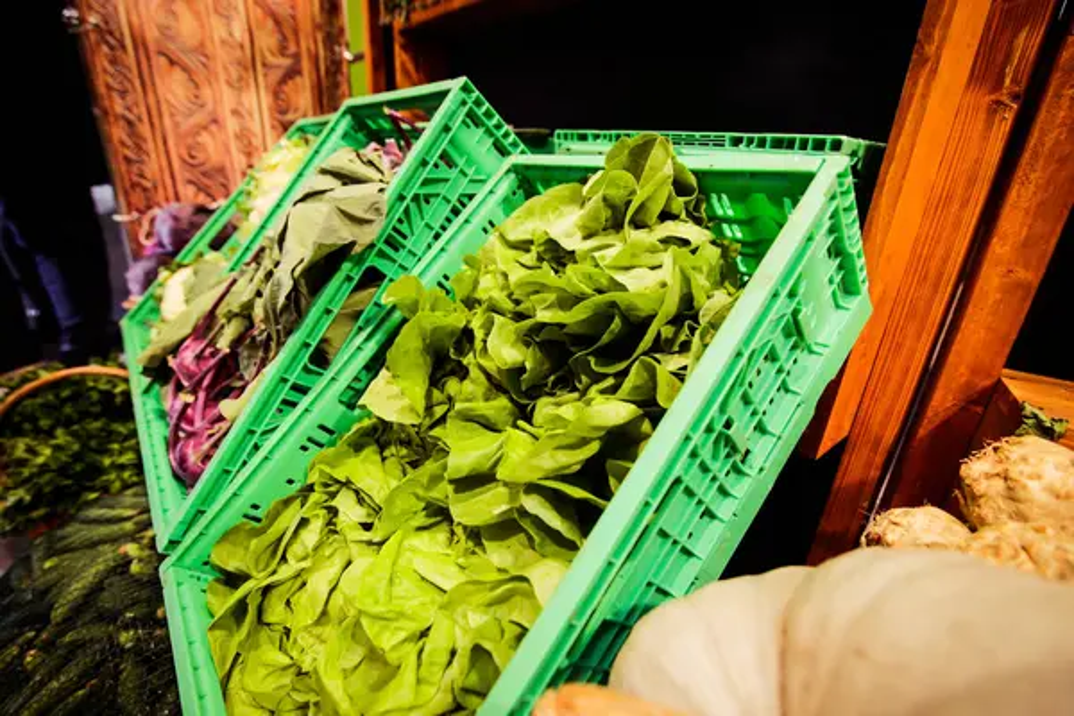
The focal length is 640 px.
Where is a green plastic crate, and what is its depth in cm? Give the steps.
Pixel: (389, 258)
Edges: (160, 548), (471, 86)
Span in the image = √((471 - 160)² + (548 - 86)²) = 557 px
True span ≈ 53.5 cm
Distance from the camera = focal length × true span / span in the image = 640 × 53.5 / 557 = 61.5 cm
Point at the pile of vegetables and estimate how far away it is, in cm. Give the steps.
Pixel: (477, 451)
Edges: (272, 709), (691, 178)
Span in the image = √((691 - 272)² + (709 - 178)²) = 676 px
True span ≈ 45.3 cm
Distance from the camera = focal length × true span / span in the image = 640 × 45.3 / 676 = 42.9 cm
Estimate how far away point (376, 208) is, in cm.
58.4
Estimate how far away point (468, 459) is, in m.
0.41
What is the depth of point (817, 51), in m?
0.62
